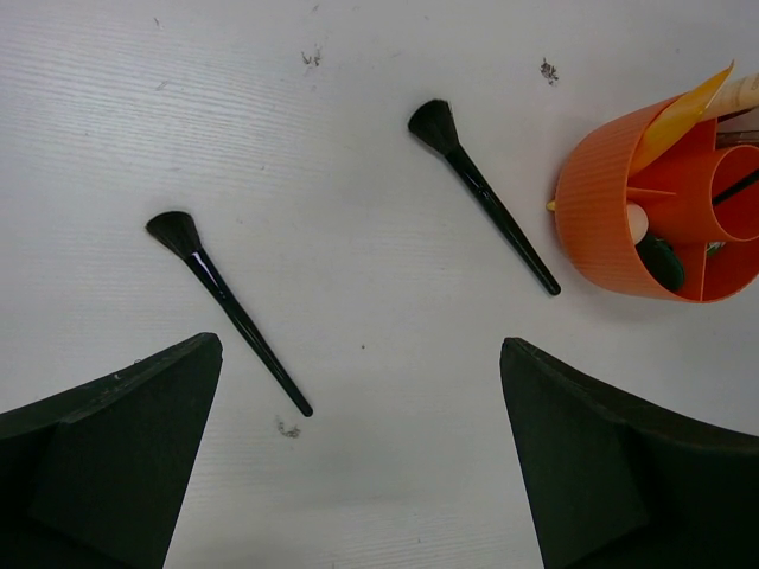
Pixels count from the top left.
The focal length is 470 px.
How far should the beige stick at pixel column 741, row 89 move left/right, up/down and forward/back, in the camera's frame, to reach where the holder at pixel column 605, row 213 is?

left 6 centimetres, down 7 centimetres, forward 4 centimetres

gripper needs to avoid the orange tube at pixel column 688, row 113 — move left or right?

left

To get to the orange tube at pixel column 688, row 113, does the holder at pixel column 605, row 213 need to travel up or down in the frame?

up

